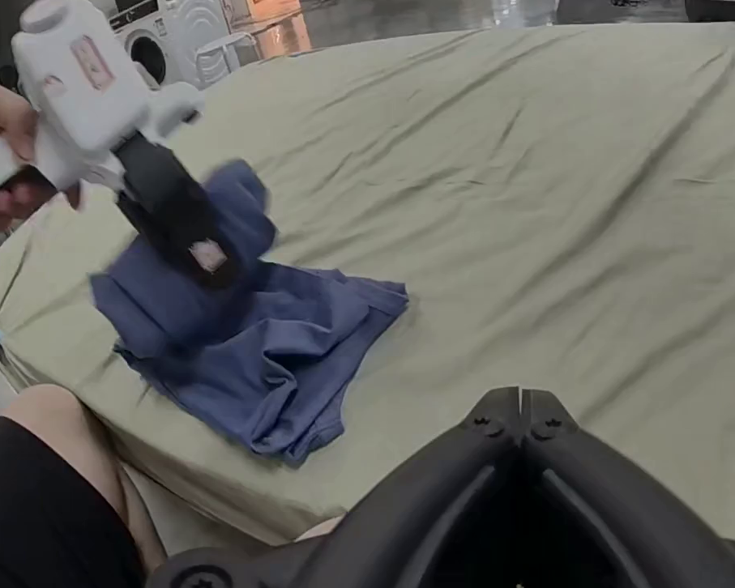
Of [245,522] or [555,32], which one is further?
[555,32]

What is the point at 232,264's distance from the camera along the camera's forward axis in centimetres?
34.6

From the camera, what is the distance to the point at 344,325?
1.210 ft

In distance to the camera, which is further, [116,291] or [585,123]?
[585,123]

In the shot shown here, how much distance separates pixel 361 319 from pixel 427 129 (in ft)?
1.252

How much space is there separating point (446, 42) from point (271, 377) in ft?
3.193

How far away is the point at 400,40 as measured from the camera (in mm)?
1150

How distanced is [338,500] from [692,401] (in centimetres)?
23.5

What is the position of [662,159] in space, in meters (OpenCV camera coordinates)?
(0.325, -0.144, 0.423)

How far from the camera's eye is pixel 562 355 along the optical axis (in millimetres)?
306

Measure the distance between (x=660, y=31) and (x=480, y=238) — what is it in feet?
2.696

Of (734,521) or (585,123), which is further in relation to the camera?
(585,123)

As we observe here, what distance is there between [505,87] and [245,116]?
1.888 ft

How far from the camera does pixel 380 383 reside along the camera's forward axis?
34.5 centimetres

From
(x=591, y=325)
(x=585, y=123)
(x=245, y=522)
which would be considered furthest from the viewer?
(x=585, y=123)

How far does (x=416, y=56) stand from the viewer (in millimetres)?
971

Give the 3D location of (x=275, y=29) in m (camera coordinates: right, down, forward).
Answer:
(-1.417, -3.346, 5.456)

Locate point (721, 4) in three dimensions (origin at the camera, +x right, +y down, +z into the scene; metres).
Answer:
(1.776, -1.495, 1.545)

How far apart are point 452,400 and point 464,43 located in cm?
94.2

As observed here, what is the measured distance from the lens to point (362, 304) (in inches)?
14.91

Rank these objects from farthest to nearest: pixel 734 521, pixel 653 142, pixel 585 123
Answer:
pixel 585 123, pixel 653 142, pixel 734 521

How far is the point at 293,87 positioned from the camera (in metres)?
1.039

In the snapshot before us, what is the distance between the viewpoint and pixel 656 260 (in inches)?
13.05
